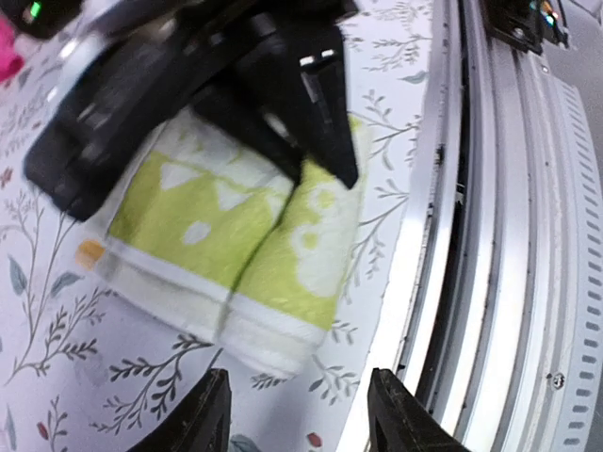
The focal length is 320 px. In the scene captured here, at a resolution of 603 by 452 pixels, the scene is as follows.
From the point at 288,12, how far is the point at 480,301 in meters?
0.169

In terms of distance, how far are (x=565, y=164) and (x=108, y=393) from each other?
340mm

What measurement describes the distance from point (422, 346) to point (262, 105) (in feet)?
0.494

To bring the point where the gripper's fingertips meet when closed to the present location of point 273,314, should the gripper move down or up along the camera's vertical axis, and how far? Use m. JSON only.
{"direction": "up", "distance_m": 0.018}

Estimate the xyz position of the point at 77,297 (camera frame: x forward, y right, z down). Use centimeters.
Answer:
(14.7, -12.3, 4.2)

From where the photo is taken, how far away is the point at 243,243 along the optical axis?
0.142 meters

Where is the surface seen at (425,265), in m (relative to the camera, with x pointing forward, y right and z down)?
(0.180, 0.076, 0.026)

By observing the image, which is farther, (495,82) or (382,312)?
(495,82)

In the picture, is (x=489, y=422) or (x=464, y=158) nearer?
(x=489, y=422)

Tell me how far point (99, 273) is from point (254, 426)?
108mm

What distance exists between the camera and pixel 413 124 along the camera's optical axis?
0.194 metres

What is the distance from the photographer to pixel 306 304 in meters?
0.116

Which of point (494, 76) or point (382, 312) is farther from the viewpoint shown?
point (494, 76)

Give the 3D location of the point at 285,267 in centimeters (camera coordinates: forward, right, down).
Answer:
(12.0, -0.5, 1.7)

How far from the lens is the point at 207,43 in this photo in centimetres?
10.7

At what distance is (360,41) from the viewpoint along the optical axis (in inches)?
8.79

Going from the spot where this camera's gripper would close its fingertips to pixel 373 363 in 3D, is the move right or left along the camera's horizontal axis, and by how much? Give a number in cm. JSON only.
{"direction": "right", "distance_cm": 3.6}

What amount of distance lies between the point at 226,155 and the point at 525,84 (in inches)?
10.34

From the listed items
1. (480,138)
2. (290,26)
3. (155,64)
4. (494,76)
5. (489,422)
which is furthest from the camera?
(494,76)

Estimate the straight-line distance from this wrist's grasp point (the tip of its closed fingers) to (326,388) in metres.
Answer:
0.053

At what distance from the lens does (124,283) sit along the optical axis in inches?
5.59

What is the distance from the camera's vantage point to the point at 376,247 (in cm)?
16.4

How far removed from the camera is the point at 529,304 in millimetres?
153

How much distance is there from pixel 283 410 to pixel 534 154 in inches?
9.36

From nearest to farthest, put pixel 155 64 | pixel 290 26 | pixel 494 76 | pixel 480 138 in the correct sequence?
pixel 155 64 < pixel 290 26 < pixel 480 138 < pixel 494 76

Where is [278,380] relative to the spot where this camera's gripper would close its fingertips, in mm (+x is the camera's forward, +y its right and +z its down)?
(45, -10, 23)

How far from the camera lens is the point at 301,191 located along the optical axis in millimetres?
140
